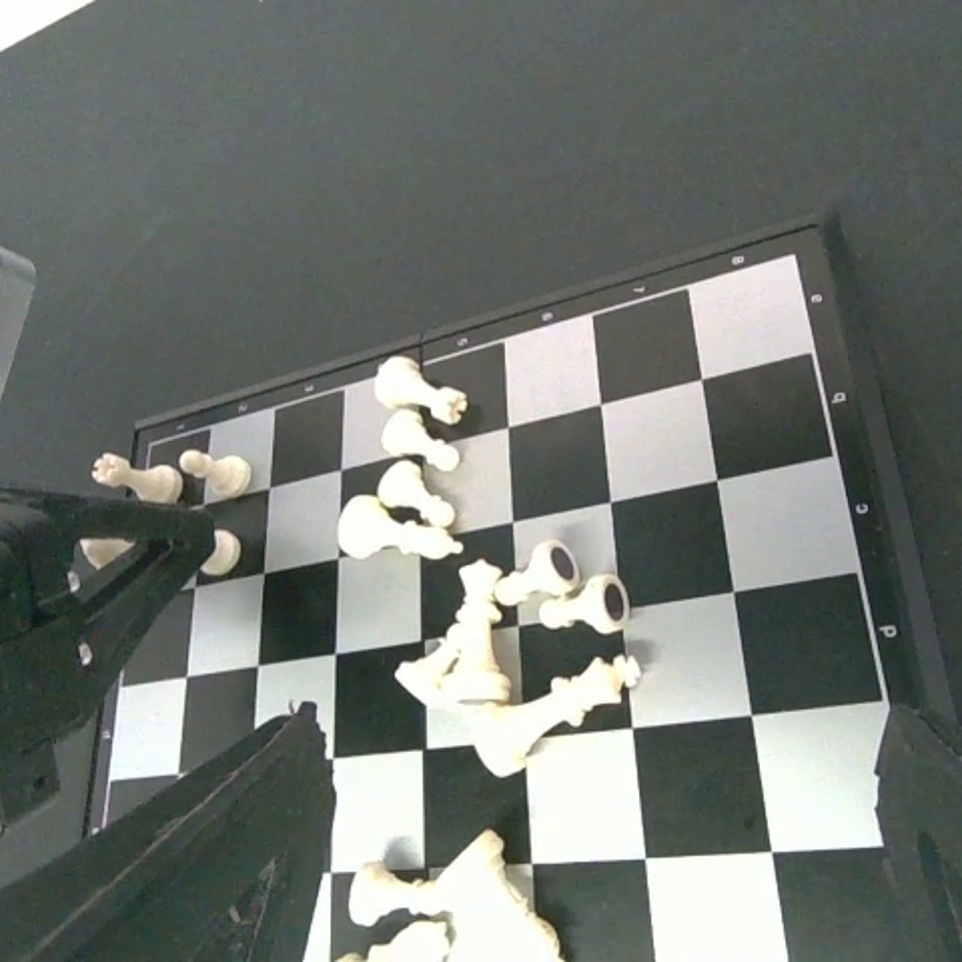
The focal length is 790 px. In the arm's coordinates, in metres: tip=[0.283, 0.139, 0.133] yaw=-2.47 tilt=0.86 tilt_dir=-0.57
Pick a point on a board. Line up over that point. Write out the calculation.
Board: at (676, 421)
Spot straight below the gripper: (759, 760)
Offset right in the picture ~ -0.017 m
Offset up in the picture ~ 0.093 m
Picture right, in the arm's axes = (cos(yaw), sin(yaw)) = (cos(-2.47), sin(-2.47)) = (-0.783, -0.622)
Picture up, in the arm's axes = (-sin(yaw), cos(yaw)) = (0.622, -0.783)
Move = offset right * picture right + offset up * picture up = -0.017 * (-0.783, -0.622) + 0.093 * (0.622, -0.783) = (0.071, -0.062) m
Goal = tip + move = (0.283, 0.139) + (0.071, -0.062) = (0.354, 0.077) m
Length of the move = sqrt(0.071**2 + (-0.062)**2) = 0.094 m
Lined up to begin with (within 0.02 m)? 0.094 >= 0.02, so no
